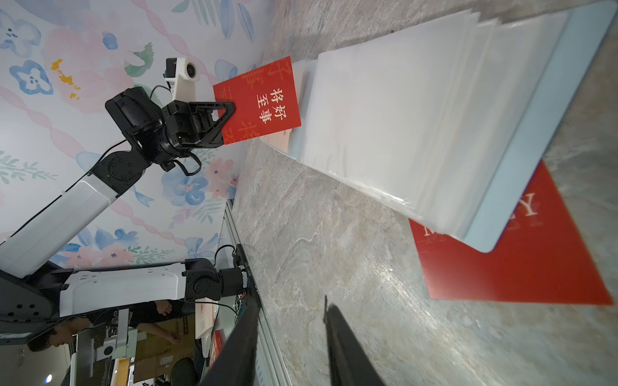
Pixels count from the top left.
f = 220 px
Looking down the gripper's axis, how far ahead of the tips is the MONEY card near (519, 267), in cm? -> For the fingertips to be even with the MONEY card near (519, 267), the arm must advance 4.5cm.
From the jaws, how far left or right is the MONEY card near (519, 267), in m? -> The lateral move that lines the hand up with the MONEY card near (519, 267) is 0.146m to the right.
